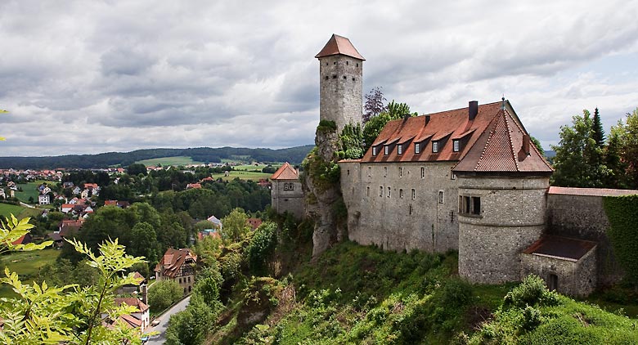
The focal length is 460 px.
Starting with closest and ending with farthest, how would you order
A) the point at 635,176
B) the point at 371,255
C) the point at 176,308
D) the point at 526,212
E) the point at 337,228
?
the point at 526,212 < the point at 635,176 < the point at 371,255 < the point at 337,228 < the point at 176,308

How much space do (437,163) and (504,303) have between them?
1153 centimetres

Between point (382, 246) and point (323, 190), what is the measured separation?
9.42 meters

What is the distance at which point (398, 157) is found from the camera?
123 feet

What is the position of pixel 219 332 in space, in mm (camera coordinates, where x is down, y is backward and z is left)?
(15996, -46219, 9941)

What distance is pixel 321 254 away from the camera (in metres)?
46.0

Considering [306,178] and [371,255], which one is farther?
[306,178]

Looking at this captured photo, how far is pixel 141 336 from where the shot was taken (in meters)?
9.07

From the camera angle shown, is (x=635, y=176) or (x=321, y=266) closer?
(x=635, y=176)

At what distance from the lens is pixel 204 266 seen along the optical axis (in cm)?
6625

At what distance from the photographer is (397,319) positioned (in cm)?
2811

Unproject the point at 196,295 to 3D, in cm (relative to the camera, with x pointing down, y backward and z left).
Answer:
(1429, -5362, 1419)

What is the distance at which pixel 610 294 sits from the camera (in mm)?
23375

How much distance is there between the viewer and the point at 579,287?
2372 centimetres

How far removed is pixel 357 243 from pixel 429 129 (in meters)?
13.3

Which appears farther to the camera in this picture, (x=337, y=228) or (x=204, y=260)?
(x=204, y=260)

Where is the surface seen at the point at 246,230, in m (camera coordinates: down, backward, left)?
(9.22, -72.81, 11.41)

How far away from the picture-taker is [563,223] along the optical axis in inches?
1031

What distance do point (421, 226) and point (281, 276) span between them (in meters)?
19.2

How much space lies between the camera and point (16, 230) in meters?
6.75

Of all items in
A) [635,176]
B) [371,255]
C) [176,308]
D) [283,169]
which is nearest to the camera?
[635,176]

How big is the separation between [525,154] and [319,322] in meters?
19.1

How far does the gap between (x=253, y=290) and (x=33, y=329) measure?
37.8 metres
